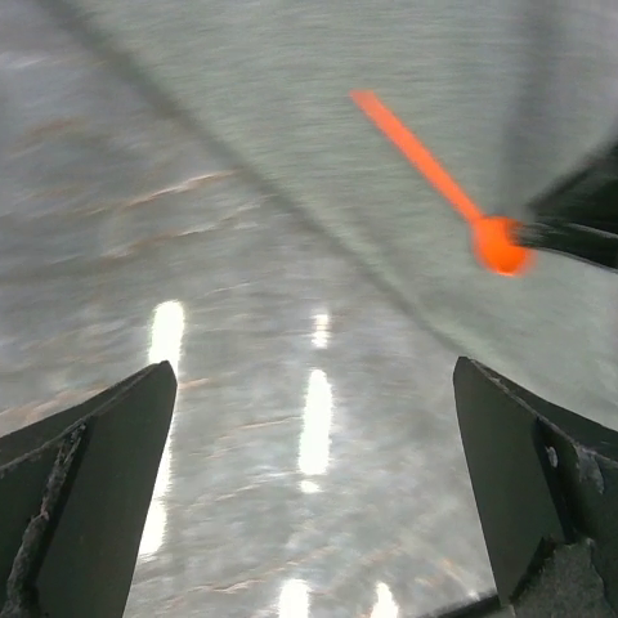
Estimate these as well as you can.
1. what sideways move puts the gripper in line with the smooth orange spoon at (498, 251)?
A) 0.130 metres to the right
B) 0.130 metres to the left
A) 0.130 metres to the right
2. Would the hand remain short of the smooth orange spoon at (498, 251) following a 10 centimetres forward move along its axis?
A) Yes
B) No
A) Yes
